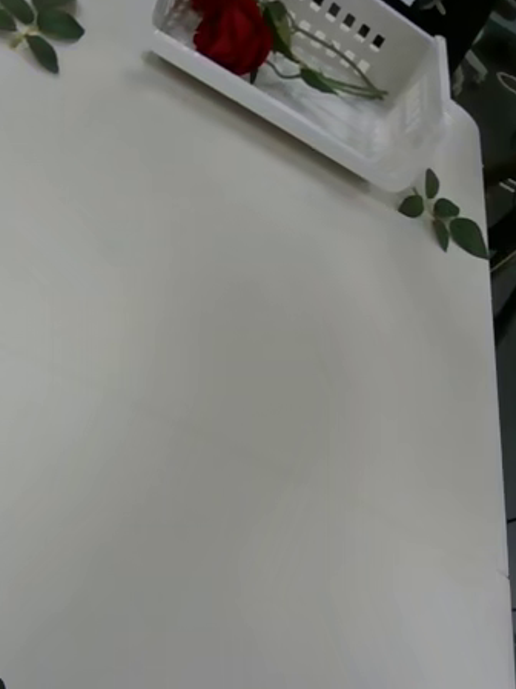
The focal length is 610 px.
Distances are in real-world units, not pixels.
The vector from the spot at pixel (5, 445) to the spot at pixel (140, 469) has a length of 8.8 cm.
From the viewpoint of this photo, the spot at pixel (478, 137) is 106.6 cm away.
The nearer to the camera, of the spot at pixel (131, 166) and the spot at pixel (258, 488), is the spot at pixel (258, 488).
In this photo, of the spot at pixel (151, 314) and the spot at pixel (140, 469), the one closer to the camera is the spot at pixel (140, 469).
